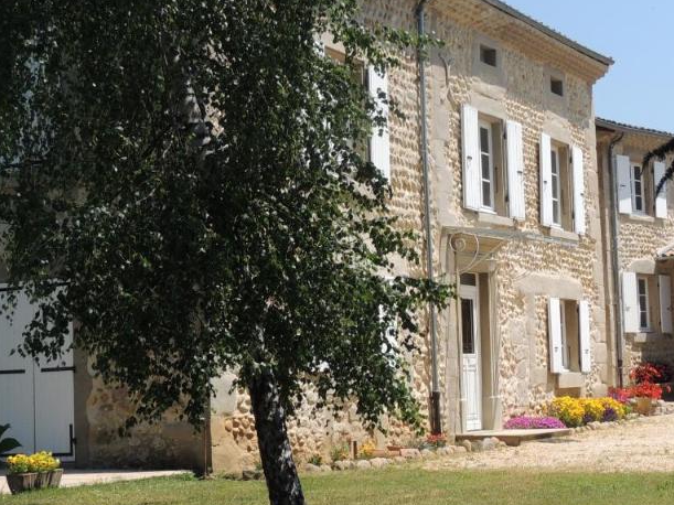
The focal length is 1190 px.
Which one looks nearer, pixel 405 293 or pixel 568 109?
pixel 405 293

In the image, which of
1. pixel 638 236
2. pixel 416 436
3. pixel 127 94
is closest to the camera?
pixel 127 94

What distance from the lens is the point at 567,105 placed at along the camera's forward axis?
18.1 metres

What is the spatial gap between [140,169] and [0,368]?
647 centimetres

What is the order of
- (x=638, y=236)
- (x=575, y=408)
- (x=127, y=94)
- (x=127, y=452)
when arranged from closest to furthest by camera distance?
(x=127, y=94)
(x=127, y=452)
(x=575, y=408)
(x=638, y=236)

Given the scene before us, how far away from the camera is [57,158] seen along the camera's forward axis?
6272 mm

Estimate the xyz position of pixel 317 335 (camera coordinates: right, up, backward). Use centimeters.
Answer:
(-10, -43, -616)

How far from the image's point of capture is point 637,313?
66.2 ft

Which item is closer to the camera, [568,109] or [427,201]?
[427,201]

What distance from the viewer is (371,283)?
639cm

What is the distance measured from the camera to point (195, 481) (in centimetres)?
1051

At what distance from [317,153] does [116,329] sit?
4.55 feet

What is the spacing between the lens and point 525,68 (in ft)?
55.6

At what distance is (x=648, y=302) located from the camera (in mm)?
20931

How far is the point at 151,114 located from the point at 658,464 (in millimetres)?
6705

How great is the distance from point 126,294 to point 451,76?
9.90m

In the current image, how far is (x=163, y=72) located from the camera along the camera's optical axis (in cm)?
604

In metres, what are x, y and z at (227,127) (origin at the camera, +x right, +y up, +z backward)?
(-0.55, 0.64, -6.15)

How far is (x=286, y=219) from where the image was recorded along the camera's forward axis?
20.2 ft

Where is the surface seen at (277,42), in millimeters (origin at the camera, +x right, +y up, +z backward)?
(-298, 1065, -6090)

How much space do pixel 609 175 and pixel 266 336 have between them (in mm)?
14830

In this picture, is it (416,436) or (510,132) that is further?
(510,132)

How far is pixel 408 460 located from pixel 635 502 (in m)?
4.33
